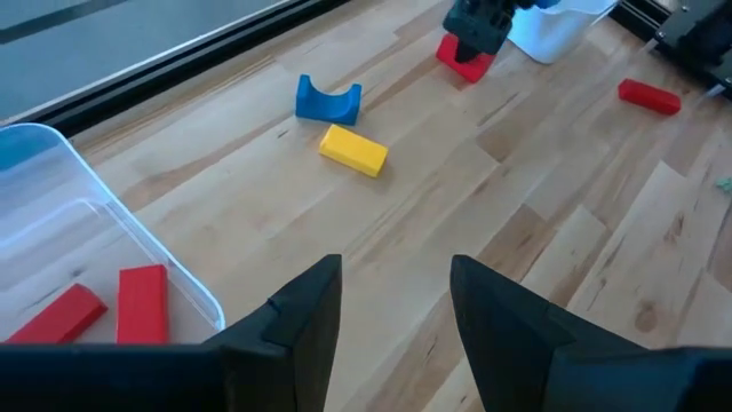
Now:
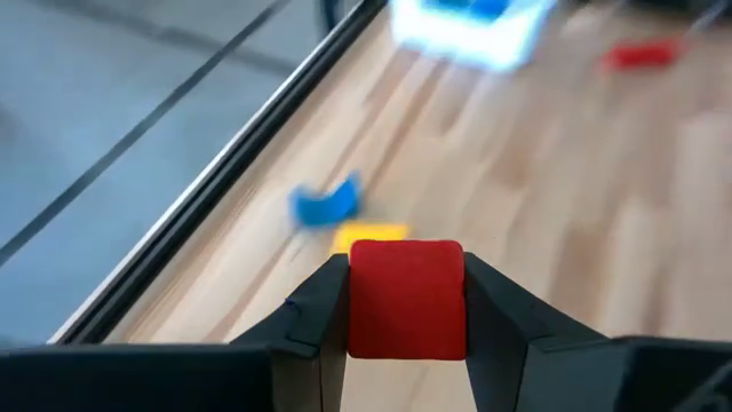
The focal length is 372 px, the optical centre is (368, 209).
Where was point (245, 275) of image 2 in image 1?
[229, 133]
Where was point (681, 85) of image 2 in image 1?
[665, 136]
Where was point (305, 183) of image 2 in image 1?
[314, 78]
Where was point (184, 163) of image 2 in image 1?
[186, 37]
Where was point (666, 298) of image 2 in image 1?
[574, 289]
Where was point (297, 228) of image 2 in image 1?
[291, 113]
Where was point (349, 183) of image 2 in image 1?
[355, 91]
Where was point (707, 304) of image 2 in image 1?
[602, 305]
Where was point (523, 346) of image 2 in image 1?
on the gripper
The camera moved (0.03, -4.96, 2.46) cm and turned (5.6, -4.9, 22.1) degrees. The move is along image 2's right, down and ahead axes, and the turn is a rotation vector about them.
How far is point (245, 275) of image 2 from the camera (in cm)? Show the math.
Match in image 1: (229, 133)
Lens distortion: small
With the camera's turn undone = (229, 133) rotated by (-5.6, 4.9, -22.1) degrees = (254, 221)
Shift in y = 221 − 275 = -54 px
Pixels from centre = 221 − 209 = 12 px
Depth = (focal length × move down − pixels from centre × move ahead) ÷ shift = (372 × (-4.96) − 12 × 2.46) ÷ (-54) = (-1845.12 − 29.52) ÷ (-54) = -1874.64 ÷ (-54) = 34.7 cm
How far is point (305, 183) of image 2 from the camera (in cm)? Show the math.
Match in image 1: (314, 78)
Lens distortion: small
With the camera's turn undone = (314, 78) rotated by (-5.6, 4.9, -22.1) degrees = (310, 141)
Shift in y = 141 − 183 = -42 px
Pixels from centre = 141 − 209 = -68 px
Depth = (focal length × move down − pixels from centre × move ahead) ÷ shift = (372 × (-4.96) − (-68) × 2.46) ÷ (-42) = (-1845.12 − (-167.28)) ÷ (-42) = -1677.84 ÷ (-42) = 39.9 cm
